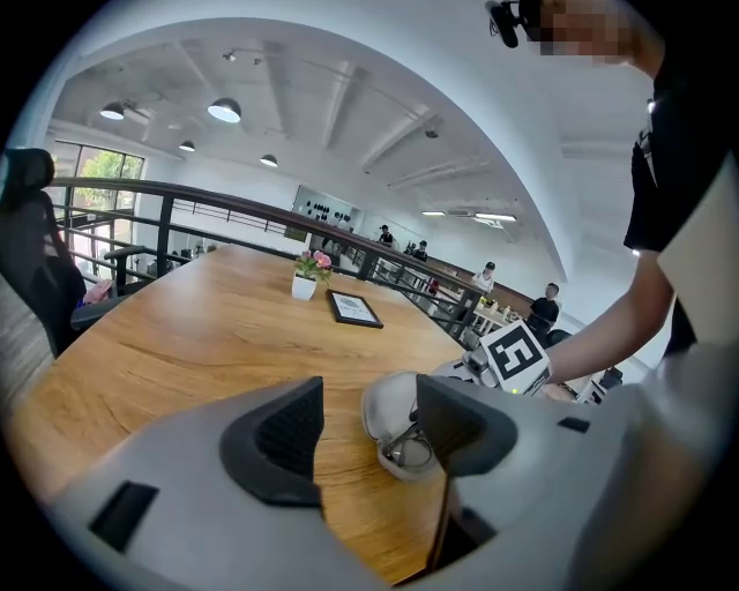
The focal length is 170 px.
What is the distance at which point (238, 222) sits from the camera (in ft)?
14.022

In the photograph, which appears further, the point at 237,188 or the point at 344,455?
the point at 237,188

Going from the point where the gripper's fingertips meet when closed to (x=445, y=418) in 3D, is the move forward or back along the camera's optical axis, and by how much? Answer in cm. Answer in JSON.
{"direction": "back", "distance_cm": 4.8}

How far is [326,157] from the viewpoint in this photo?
4.387 meters

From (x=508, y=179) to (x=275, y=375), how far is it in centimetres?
439.2

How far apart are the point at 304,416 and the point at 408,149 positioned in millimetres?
4960

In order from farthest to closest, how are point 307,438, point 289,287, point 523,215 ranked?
point 523,215 → point 289,287 → point 307,438

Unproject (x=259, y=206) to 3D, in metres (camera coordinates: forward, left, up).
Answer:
(0.757, 0.572, 0.453)

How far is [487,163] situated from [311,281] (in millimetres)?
3981

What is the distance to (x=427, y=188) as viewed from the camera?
4672mm

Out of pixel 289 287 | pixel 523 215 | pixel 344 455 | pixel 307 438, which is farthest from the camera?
pixel 523 215

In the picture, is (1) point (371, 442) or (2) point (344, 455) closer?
(2) point (344, 455)

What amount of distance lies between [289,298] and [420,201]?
6006 mm

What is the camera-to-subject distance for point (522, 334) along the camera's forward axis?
165 millimetres

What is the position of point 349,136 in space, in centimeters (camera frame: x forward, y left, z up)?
(370.5, 55.3, 418.7)

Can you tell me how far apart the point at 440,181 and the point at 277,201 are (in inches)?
187.65

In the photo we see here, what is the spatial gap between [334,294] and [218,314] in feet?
1.221

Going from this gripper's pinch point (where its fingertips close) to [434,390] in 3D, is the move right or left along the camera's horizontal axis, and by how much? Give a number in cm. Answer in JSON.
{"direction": "right", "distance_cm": 2.3}

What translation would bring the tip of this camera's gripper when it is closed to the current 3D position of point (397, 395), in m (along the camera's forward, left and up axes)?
(0.134, -0.035, -0.103)

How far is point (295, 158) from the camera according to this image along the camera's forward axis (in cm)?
413.6

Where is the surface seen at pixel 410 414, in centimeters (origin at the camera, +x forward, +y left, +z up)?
(21.8, -5.8, -17.6)

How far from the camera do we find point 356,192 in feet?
16.438

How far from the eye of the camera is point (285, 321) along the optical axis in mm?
371

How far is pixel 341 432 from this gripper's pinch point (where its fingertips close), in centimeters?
16.2

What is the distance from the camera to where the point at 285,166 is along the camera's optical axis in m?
4.172

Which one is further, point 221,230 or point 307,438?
point 221,230

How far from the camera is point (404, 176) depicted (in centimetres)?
457.3
